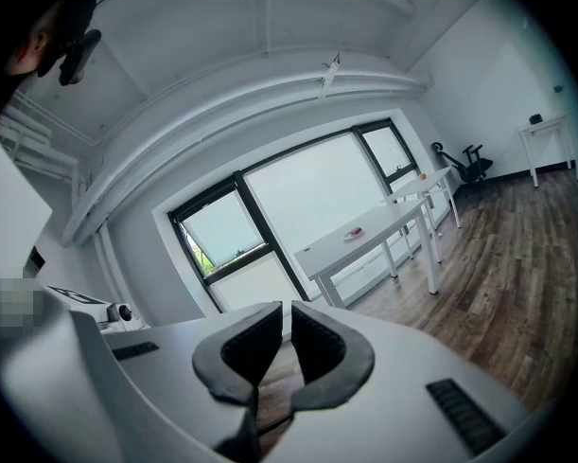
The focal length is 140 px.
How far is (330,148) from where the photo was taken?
1679 mm

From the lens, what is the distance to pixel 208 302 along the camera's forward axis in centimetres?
133.8

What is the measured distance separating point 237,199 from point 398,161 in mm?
2433

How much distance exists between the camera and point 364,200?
5.687 ft

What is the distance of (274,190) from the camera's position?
5.220 ft

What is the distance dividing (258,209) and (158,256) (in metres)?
1.122

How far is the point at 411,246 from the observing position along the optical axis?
1457 millimetres

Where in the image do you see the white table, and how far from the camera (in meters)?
(395,222), 0.687 meters

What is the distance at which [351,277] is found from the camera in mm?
1618

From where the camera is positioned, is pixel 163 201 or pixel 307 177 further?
pixel 307 177

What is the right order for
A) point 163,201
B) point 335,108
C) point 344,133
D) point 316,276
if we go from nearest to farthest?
point 316,276 → point 163,201 → point 335,108 → point 344,133

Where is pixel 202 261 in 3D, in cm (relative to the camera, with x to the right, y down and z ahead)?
(-109.1, 39.0, 163.1)

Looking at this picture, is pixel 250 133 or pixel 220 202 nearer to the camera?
pixel 250 133

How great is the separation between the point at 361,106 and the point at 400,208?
1.549 m

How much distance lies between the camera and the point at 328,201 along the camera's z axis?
1670 mm

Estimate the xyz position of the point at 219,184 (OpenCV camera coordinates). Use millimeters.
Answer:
(-778, -533, 1466)

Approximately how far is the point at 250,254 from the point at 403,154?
2750mm

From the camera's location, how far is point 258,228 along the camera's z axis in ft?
4.864
